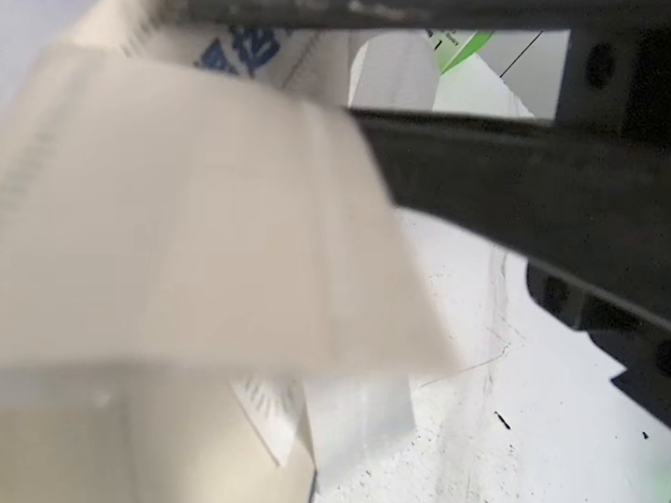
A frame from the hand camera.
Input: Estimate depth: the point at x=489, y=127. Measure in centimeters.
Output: 9.3
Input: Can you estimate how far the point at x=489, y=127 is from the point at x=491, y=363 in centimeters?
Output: 39.1
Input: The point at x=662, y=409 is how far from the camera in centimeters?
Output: 12.3
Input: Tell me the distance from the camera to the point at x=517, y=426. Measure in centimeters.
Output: 44.9
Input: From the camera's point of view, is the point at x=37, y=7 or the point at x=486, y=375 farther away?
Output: point at x=486, y=375
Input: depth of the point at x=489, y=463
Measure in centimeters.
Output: 41.9
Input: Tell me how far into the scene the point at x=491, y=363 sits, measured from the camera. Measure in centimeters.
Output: 46.6
